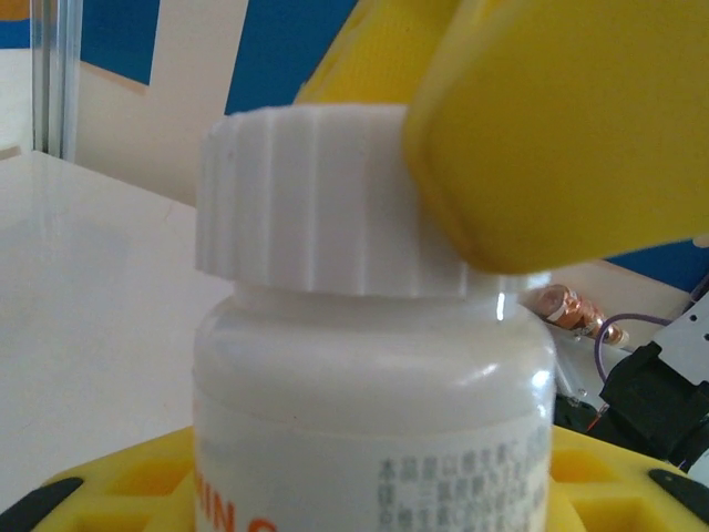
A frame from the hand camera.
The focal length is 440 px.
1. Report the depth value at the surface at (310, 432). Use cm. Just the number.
4.2
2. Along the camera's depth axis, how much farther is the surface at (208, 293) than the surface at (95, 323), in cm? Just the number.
9.1
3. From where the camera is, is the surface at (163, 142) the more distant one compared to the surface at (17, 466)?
Yes
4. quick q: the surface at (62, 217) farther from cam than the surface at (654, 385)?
Yes
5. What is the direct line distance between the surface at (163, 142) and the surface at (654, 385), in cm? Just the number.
66.9
